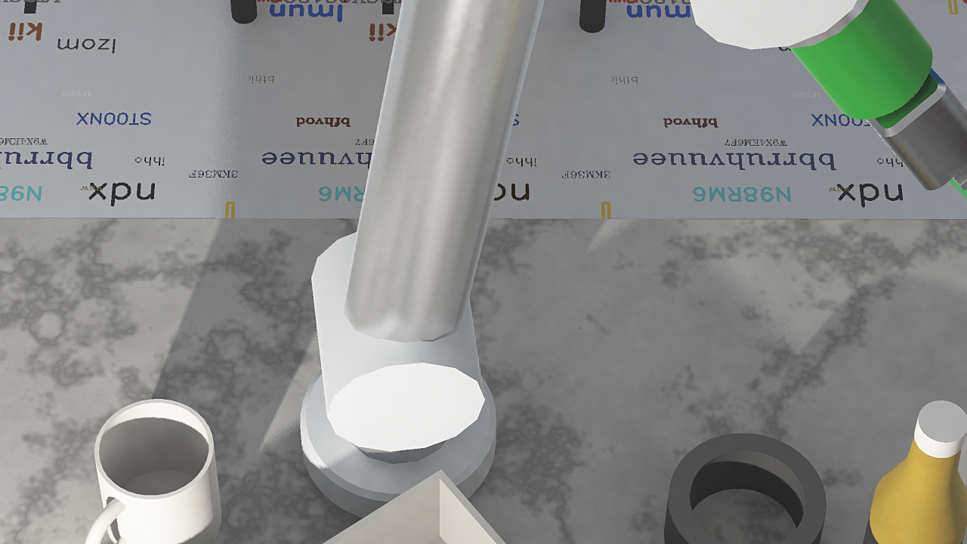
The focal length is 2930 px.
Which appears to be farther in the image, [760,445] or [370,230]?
[760,445]

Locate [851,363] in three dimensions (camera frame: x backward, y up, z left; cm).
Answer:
(-204.7, -6.4, -25.7)

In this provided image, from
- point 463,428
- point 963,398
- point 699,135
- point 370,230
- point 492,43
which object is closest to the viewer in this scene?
point 492,43

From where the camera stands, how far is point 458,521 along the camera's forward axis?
1.911 m

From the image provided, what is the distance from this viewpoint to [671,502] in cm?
192.2

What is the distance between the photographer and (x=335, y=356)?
1860mm

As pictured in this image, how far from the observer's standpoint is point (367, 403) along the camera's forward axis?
1.859 m

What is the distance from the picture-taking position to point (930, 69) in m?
1.769

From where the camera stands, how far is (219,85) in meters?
3.140

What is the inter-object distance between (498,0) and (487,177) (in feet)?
0.547

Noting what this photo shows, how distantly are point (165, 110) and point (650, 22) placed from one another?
537 millimetres

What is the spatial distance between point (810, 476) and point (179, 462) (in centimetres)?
42.3

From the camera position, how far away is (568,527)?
6.449 feet

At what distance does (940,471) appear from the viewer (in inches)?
69.32

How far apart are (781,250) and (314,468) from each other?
38.6 cm

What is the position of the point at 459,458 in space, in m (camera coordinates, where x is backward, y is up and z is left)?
(-1.956, -0.124, 0.016)

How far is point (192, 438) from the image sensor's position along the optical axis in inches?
76.37

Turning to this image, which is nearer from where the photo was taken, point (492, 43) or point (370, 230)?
point (492, 43)

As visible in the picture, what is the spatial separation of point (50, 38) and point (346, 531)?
142.0 centimetres

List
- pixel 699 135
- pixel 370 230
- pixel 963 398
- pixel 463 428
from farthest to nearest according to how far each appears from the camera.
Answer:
1. pixel 699 135
2. pixel 963 398
3. pixel 463 428
4. pixel 370 230

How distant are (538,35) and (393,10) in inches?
6.37

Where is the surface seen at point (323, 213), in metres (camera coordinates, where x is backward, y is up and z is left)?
(-3.041, 0.061, 0.166)
